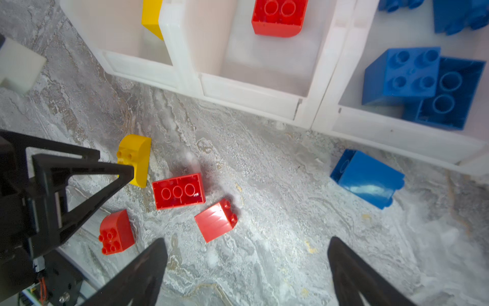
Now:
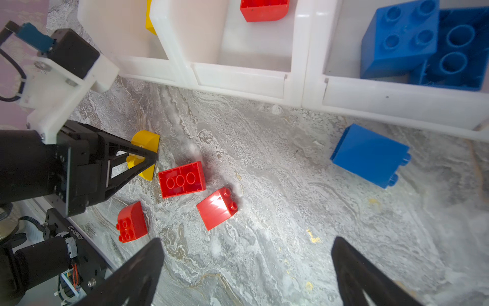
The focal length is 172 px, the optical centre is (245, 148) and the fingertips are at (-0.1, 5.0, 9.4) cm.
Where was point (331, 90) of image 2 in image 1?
[343, 119]
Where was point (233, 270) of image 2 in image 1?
[230, 280]
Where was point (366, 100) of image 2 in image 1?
[372, 131]
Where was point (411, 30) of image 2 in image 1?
[415, 74]
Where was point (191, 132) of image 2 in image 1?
[189, 140]
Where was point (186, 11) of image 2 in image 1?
[198, 20]
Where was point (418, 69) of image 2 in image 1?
[415, 106]
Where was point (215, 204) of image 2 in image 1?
[216, 216]
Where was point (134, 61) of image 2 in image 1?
[127, 61]
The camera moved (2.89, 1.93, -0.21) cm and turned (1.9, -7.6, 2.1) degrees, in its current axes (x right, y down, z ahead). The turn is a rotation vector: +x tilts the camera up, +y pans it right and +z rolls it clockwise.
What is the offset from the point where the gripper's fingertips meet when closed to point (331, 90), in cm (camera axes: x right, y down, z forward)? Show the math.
Same point in image 1: (343, 119)
Lens distortion: small
Corrected for the turn = (343, 119) rotated by (-1.9, 7.6, -2.1) degrees = (374, 118)
Shift in x = 374 - 331 = 43 px
Pixels from centre = 374 - 245 = 129 px
Depth = (focal length * move right - pixels from centre * move ahead) / shift = (172 * 2.89 - 129 * (-0.21)) / 43 = (497.08 - (-27.09)) / 43 = 524.17 / 43 = 12.2 cm
Right of the camera ≈ 6.1 cm
Down from the camera ≈ -3.9 cm
From the fingertips = (right, down, depth) - fingertips = (6.1, -3.9, 12.2) - (-0.1, 5.0, 9.4) = (6.2, -8.9, 2.8) cm
If I closed now, would that point be between the fingertips? no
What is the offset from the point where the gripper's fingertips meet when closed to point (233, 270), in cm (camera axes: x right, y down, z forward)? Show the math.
Same point in image 1: (230, 280)
Lens distortion: small
Corrected for the turn = (230, 280) rotated by (-1.9, 7.6, -2.1) degrees = (258, 289)
Shift in x = 258 - 233 = 25 px
Pixels from centre = 258 - 245 = 13 px
Depth = (focal length * move right - pixels from centre * move ahead) / shift = (172 * 2.89 - 13 * (-0.21)) / 25 = (497.08 - (-2.73)) / 25 = 499.81 / 25 = 20.0 cm
Right of the camera ≈ -1.5 cm
Down from the camera ≈ 13.3 cm
From the fingertips = (right, down, depth) - fingertips = (-1.5, 13.3, 20.0) - (-0.1, 5.0, 9.4) = (-1.4, 8.3, 10.6) cm
If I closed now, would that point be between the fingertips? no
